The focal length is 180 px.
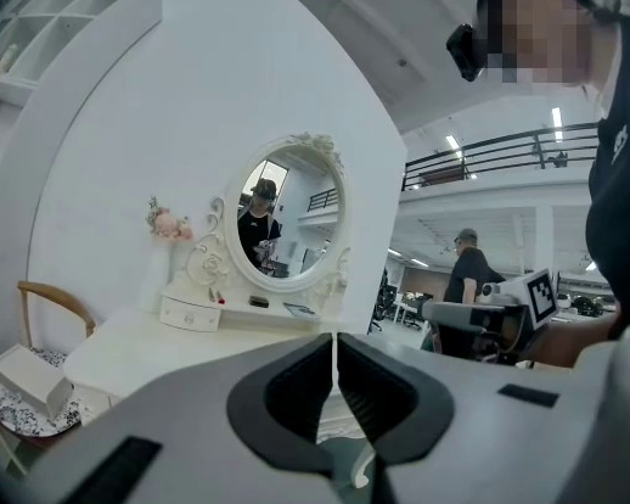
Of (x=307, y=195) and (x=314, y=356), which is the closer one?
(x=314, y=356)

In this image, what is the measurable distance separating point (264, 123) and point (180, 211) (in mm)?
481

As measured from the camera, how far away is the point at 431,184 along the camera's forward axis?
298.8 cm

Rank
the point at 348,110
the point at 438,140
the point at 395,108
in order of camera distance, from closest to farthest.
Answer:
1. the point at 348,110
2. the point at 395,108
3. the point at 438,140

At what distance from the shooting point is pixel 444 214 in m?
2.63

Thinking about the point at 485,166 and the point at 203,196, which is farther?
the point at 485,166

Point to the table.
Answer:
(142, 353)

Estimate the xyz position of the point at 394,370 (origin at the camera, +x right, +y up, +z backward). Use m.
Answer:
(0.030, -0.047, -0.061)

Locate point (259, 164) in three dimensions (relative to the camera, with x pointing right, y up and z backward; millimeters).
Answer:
(-219, 335, -664)

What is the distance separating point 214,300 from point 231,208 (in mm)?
314

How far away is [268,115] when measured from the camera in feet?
2.20

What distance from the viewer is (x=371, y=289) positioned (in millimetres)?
1002

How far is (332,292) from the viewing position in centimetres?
78.0

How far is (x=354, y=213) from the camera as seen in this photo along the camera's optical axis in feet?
2.89

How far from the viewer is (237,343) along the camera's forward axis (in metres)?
0.51

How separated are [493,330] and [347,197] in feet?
2.56

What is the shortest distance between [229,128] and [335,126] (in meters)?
0.51

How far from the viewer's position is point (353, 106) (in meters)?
0.87
